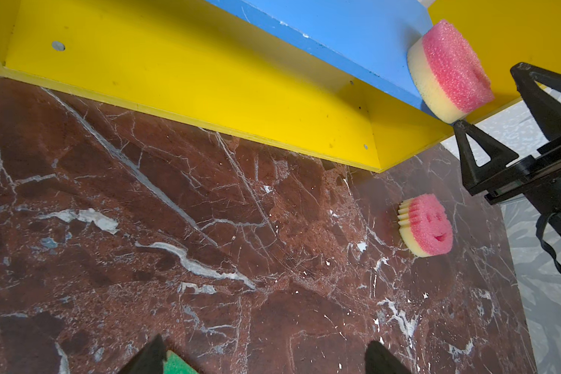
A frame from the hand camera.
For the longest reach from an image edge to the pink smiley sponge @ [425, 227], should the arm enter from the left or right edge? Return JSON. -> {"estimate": "left"}
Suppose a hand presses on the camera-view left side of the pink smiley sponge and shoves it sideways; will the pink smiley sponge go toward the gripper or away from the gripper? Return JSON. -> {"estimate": "away from the gripper"}
